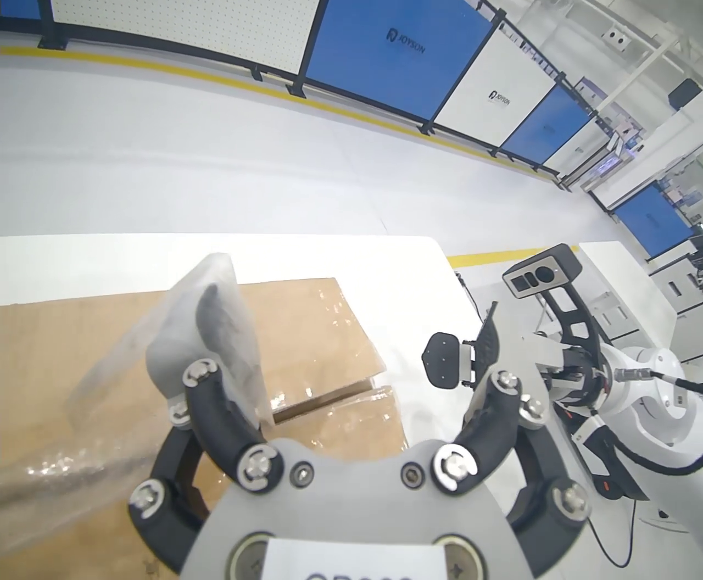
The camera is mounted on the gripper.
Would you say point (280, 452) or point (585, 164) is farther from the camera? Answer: Point (585, 164)
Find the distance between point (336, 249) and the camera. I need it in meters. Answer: 0.528m
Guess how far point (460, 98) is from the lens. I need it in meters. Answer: 2.610m
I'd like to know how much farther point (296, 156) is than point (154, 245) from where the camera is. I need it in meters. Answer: 1.273m
